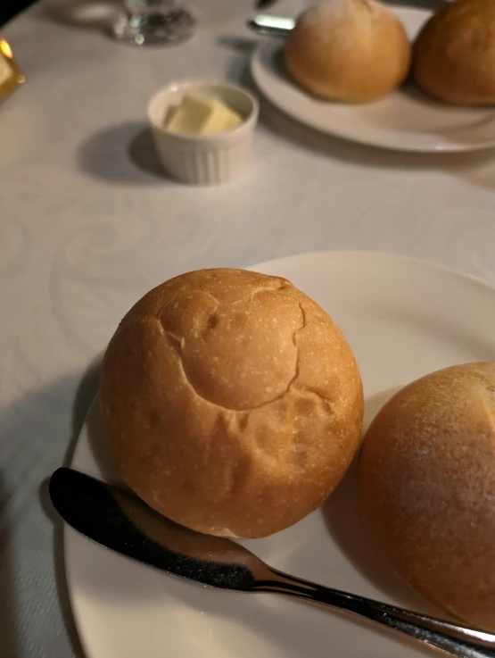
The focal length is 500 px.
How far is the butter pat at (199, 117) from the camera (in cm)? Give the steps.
Edges: (168, 114), (242, 121)
Physical size ≈ 4.1 cm
Size in the image = √((242 − 168)² + (121 − 114)²) = 74 px
Distance from the camera = focal length × physical size ÷ size in the image = 500 × 4.1 ÷ 74 = 27.7 cm
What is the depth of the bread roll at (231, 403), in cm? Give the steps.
Edges: (231, 269), (231, 537)
Physical size ≈ 7.7 cm
Size in the image = 537 − 269 = 268 px
Distance from the camera = focal length × physical size ÷ size in the image = 500 × 7.7 ÷ 268 = 14.4 cm
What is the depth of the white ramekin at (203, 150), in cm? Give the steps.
Edges: (146, 115), (258, 115)
Physical size ≈ 6.3 cm
Size in the image = 258 − 146 = 112 px
Distance from the camera = focal length × physical size ÷ size in the image = 500 × 6.3 ÷ 112 = 28.1 cm
